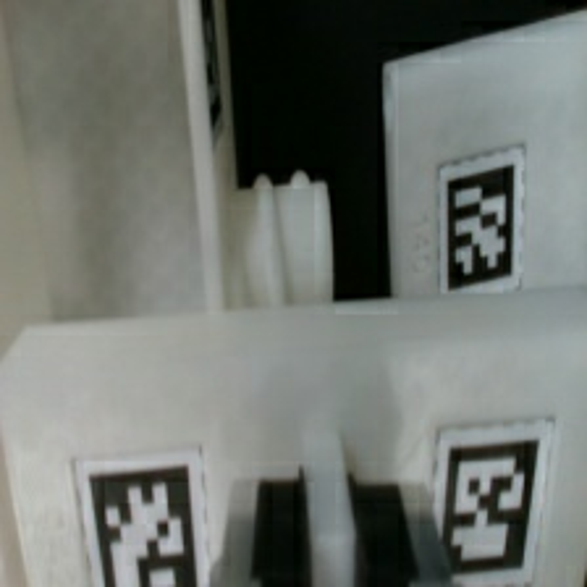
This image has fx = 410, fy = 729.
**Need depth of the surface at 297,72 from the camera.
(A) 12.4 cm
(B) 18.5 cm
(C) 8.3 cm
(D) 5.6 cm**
A

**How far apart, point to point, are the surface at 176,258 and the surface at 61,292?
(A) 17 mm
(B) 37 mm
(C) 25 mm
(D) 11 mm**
B

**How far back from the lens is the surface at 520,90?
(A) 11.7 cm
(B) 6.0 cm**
A

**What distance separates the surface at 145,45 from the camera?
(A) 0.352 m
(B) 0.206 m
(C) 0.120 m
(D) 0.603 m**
C

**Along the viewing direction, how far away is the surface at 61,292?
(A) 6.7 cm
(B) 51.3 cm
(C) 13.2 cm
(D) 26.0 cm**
C

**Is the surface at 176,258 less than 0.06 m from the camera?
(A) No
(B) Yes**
A

